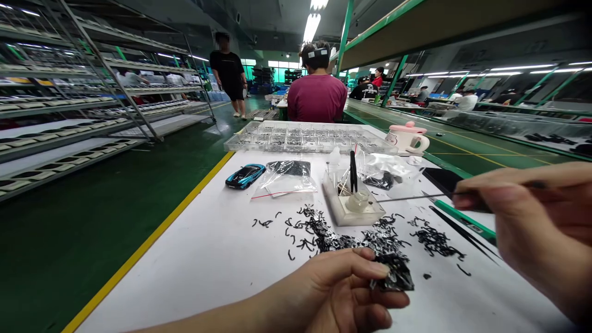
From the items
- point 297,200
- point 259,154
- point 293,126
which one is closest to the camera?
point 297,200

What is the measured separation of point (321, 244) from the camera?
0.642ft

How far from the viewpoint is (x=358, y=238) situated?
0.679 feet

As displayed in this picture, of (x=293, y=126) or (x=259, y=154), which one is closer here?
(x=259, y=154)

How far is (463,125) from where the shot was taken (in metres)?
0.99

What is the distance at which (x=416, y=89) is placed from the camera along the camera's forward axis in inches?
250.67

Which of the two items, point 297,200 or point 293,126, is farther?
point 293,126

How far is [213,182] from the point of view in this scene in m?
0.30

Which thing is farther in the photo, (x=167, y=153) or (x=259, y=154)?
(x=167, y=153)

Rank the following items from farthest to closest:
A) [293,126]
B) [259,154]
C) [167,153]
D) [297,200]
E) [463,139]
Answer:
[167,153], [463,139], [293,126], [259,154], [297,200]

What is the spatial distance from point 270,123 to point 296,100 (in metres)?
0.50

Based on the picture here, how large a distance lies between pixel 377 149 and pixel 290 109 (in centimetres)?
87.4

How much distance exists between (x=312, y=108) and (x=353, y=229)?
1001 mm

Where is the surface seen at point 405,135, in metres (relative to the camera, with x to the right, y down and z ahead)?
(0.331, -0.132, 0.468)

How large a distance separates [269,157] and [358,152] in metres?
0.23

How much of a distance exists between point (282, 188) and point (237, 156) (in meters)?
0.21

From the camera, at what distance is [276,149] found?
1.431ft

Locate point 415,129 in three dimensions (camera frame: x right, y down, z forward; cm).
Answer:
(35.9, -15.4, 46.5)

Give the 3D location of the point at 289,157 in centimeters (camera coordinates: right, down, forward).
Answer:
(-3.4, -3.1, 41.7)

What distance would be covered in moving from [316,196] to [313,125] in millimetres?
501

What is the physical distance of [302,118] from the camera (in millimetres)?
1066

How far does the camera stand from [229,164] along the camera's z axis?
14.53 inches

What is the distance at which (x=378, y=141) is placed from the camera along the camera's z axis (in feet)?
1.74
